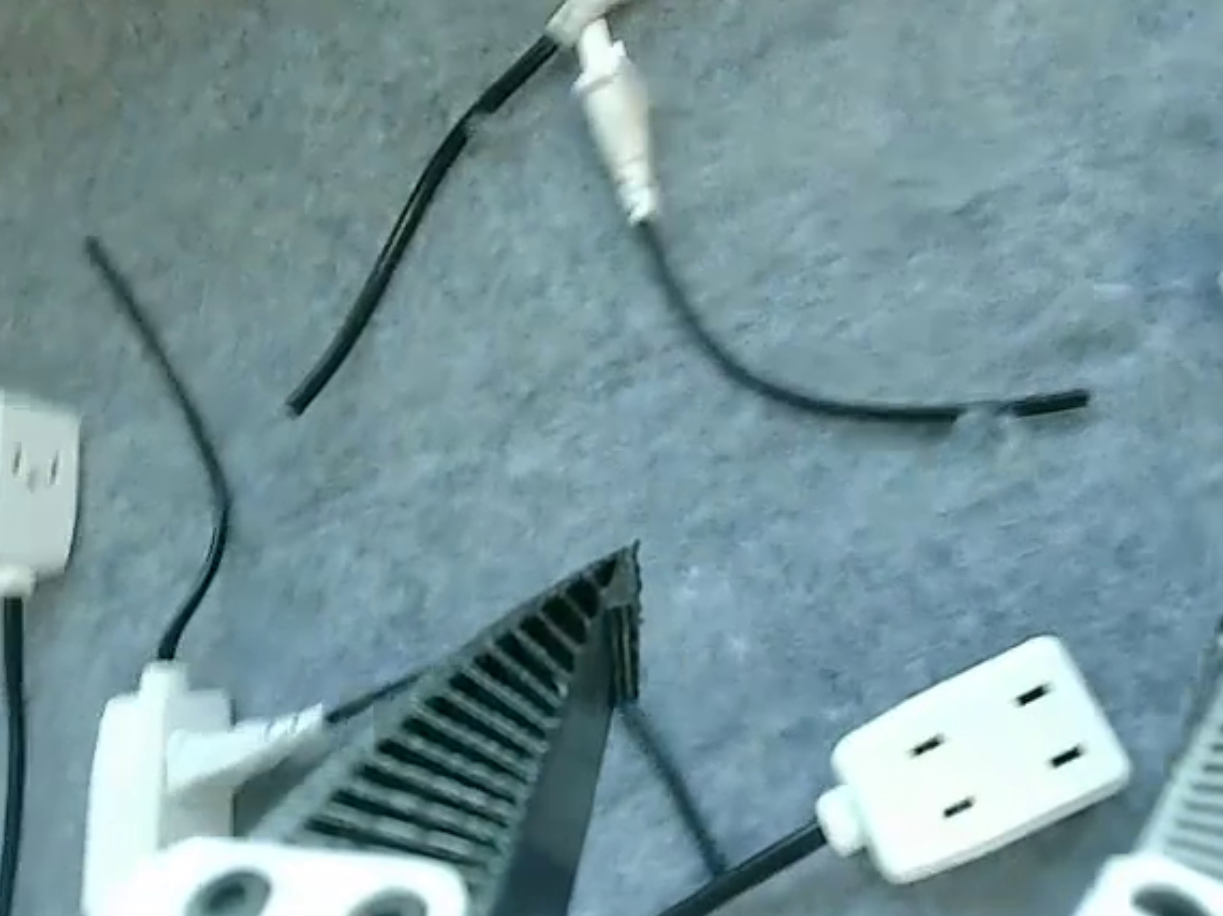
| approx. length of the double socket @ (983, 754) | 59 millimeters. |
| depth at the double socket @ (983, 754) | 189 millimeters. |
